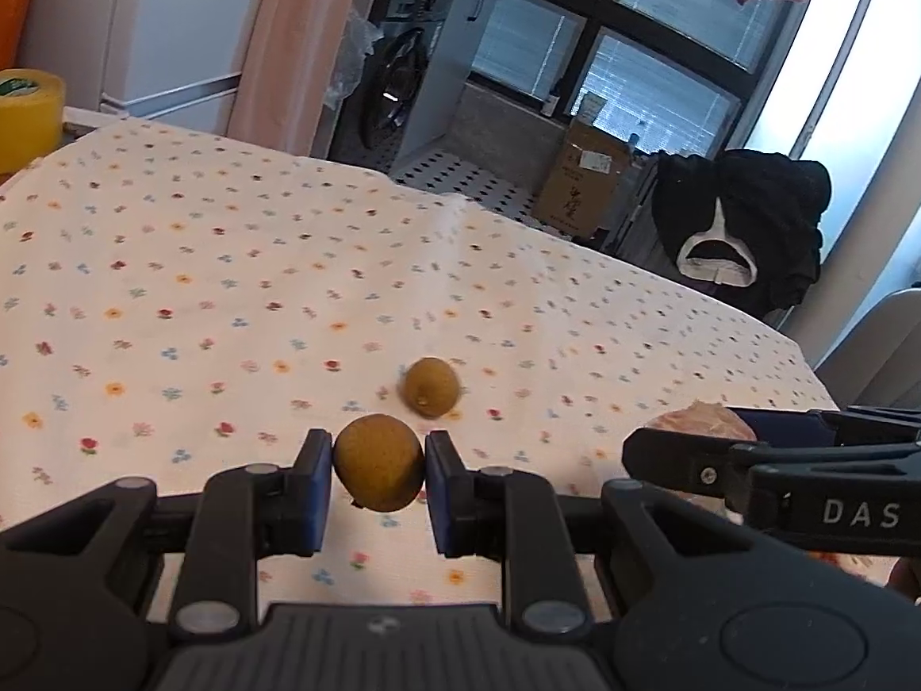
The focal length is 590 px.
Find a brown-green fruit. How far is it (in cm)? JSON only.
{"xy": [376, 449], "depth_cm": 13.5}
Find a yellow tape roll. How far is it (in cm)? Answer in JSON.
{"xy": [10, 113], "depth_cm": 31.0}
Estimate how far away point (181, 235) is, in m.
0.329
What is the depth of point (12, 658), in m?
0.045
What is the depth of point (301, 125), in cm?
122.1
